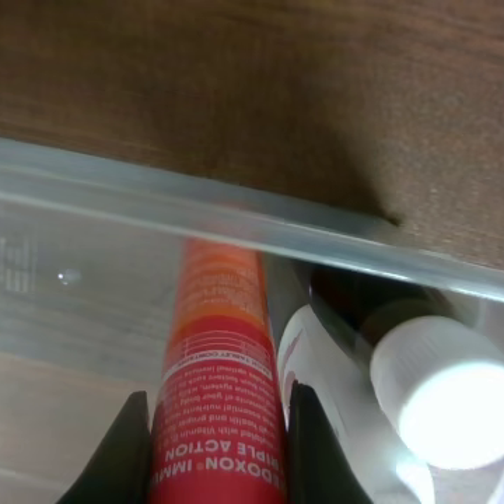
[request] the white cap at [454, 394] how wide
Report lengths in centimeters.
[reply] approximately 2.8 centimetres
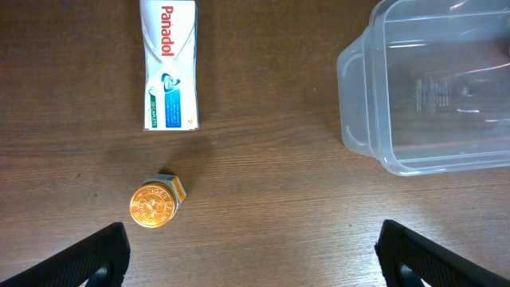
[request] the small gold-lidded jar at [158, 198] how wide
Report lengths in centimeters.
[reply] approximately 3.7 centimetres
